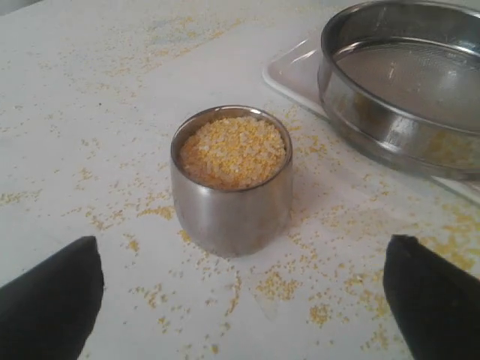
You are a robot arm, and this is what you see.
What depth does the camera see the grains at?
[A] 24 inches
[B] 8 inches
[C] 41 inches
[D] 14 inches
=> B
